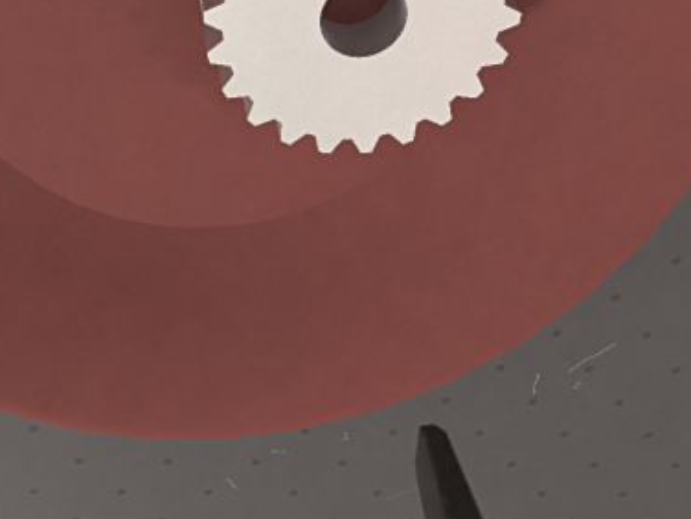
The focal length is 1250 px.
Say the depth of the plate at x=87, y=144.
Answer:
Roughly 9 in
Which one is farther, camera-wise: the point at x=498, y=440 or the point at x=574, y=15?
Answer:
The point at x=498, y=440
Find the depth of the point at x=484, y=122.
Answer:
Roughly 10 in
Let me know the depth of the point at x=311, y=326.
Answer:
Roughly 10 in
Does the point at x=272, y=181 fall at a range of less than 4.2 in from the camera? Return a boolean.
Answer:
False
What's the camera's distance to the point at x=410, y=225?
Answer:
Roughly 10 in
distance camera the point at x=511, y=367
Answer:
Roughly 12 in
